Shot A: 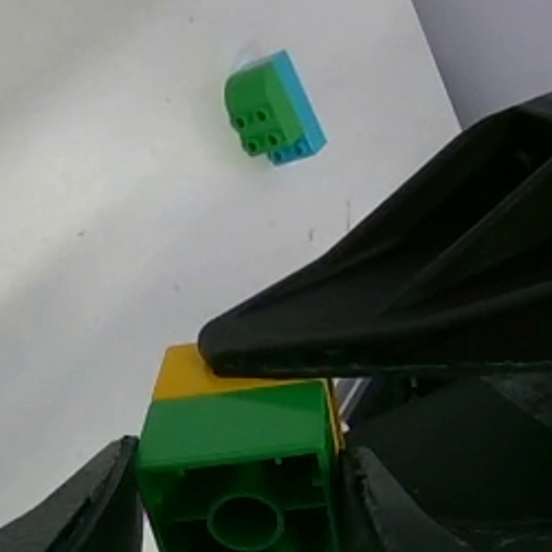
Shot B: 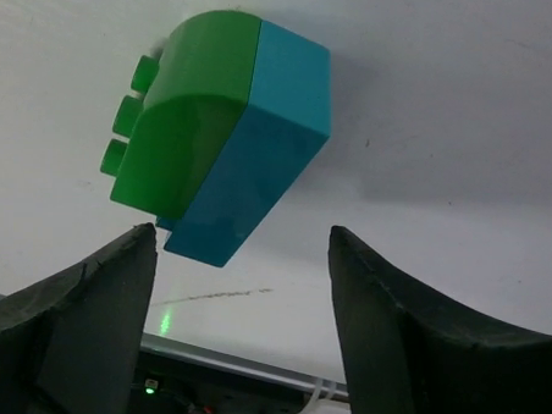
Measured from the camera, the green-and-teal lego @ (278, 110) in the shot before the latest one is 51 centimeters away.
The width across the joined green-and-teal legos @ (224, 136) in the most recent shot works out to 5 centimeters.
